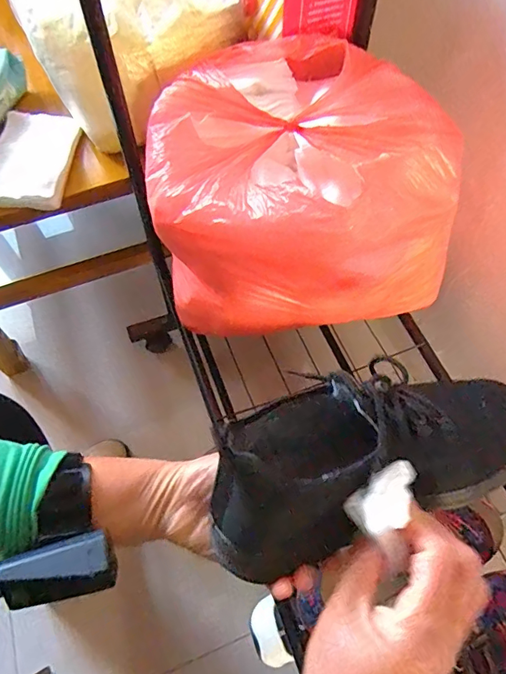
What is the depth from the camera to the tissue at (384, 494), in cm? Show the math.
Opposite edges: (356, 526), (416, 472)
Actual span across the view ~ 4.8 cm
Apparent span = sqrt((416 - 356)**2 + (526 - 472)**2) = 81 px
Focal length ~ 460 px
Depth = focal length * actual span / apparent span = 460 * 4.8 / 81 = 27.3 cm
